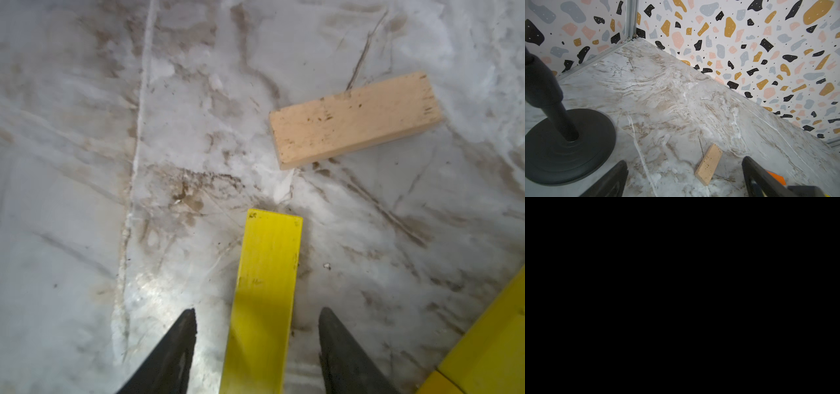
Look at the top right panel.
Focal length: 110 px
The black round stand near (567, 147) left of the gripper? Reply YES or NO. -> YES
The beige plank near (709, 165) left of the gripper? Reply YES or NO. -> NO
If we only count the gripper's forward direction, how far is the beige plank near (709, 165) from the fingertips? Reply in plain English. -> Estimated 9.4 cm.
